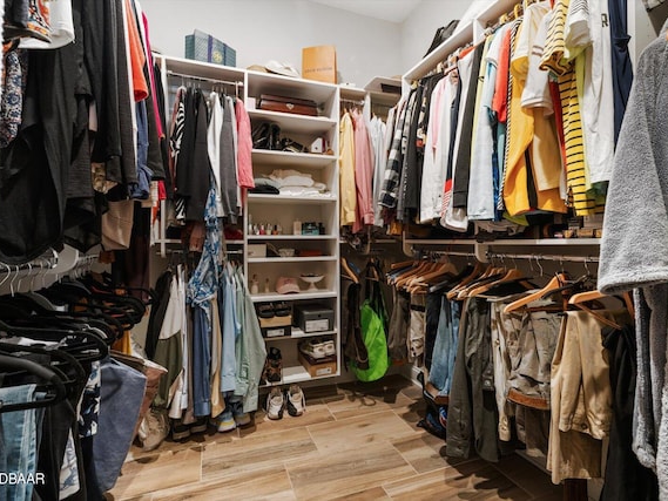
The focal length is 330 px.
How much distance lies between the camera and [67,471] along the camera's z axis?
59 cm

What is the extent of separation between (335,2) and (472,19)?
143 cm

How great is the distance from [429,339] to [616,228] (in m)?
1.15

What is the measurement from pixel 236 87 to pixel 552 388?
2358 millimetres

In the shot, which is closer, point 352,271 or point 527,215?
point 527,215

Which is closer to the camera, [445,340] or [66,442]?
[66,442]

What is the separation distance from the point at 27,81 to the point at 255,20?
225cm

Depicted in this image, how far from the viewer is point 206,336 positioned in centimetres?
186

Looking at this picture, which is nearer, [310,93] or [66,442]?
[66,442]

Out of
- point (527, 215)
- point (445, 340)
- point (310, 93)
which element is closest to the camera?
point (527, 215)

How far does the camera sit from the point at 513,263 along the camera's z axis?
1.81m

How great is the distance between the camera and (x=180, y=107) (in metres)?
1.83

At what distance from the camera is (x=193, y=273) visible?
1.90 metres

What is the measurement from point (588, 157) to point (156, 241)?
6.65 ft

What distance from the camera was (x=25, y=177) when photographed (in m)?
0.69

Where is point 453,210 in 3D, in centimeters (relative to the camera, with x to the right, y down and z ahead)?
(54, -18, 148)

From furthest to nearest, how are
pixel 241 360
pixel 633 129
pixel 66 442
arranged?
pixel 241 360 > pixel 633 129 > pixel 66 442

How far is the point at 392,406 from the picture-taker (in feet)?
7.31

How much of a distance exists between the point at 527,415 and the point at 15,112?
1.72 meters

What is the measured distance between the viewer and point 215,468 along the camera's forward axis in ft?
5.26

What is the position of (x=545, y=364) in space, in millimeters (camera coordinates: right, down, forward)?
(740, 400, 1164)

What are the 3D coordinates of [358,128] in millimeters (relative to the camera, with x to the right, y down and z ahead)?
(170, -859, 2307)

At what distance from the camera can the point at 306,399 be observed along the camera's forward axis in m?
2.32
